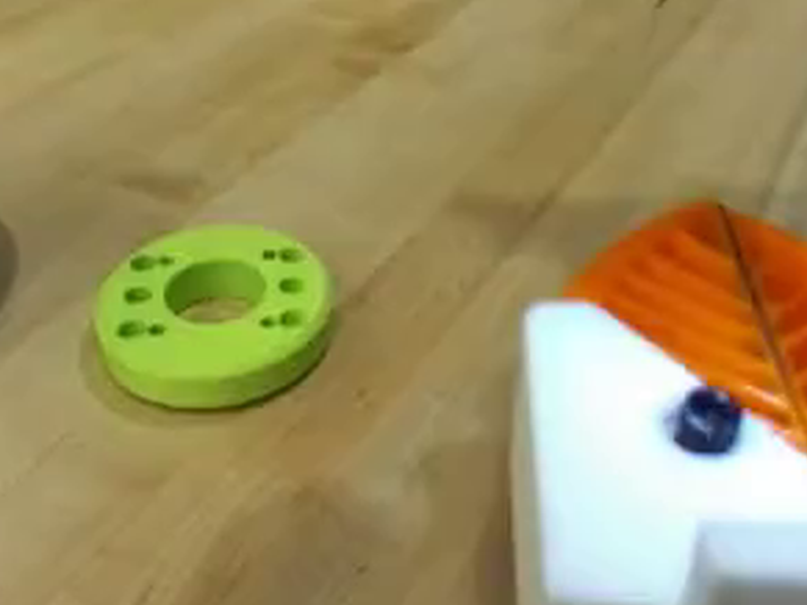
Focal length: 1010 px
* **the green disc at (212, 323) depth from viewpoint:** 39.4 cm
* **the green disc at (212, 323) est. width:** 8.5 cm
